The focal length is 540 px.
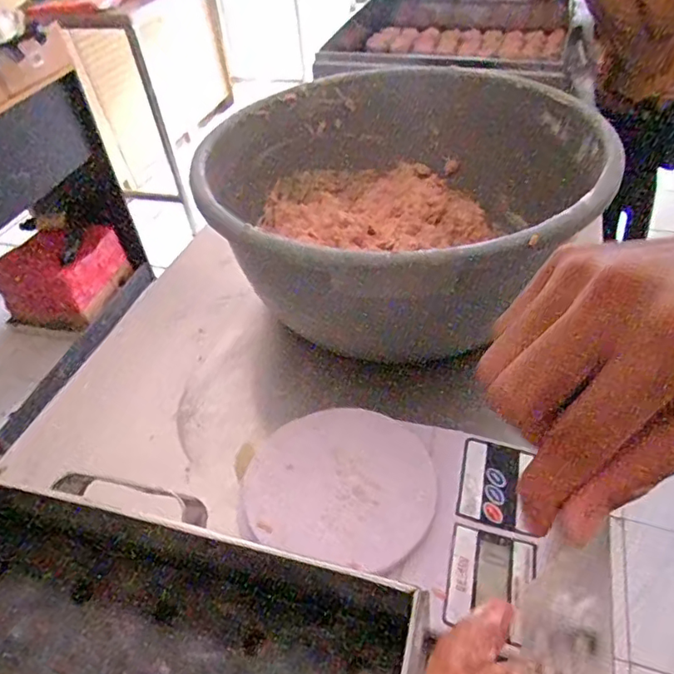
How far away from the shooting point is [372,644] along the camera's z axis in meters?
0.321

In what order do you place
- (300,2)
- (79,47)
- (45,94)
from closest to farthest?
(45,94)
(79,47)
(300,2)

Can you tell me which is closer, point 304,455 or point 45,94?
point 304,455

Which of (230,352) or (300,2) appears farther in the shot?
(300,2)

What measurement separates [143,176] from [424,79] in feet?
6.215

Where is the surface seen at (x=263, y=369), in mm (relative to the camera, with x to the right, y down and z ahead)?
(-72, 31, 532)

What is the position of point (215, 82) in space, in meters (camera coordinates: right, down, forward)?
(-0.594, -1.238, 2.652)

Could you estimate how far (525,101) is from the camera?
21.87 inches

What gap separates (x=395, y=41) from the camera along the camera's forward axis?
3.634 feet

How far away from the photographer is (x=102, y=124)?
7.047ft

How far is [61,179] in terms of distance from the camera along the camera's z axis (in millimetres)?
1594

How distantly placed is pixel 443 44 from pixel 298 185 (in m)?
0.731

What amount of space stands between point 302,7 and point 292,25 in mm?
96

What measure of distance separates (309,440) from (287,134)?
370 millimetres

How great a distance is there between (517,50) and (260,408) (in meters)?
1.099

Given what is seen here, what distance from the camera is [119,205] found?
1.735m

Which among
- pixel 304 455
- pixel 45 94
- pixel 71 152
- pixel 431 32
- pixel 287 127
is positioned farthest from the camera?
pixel 71 152

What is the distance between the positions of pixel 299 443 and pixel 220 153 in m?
0.328

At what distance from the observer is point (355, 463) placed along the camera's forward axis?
0.404 meters

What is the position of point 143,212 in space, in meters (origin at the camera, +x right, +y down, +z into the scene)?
(-0.677, -0.435, 1.905)

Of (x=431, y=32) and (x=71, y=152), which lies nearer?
(x=431, y=32)

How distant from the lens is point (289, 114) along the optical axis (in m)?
0.611

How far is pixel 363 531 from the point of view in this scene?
1.215ft
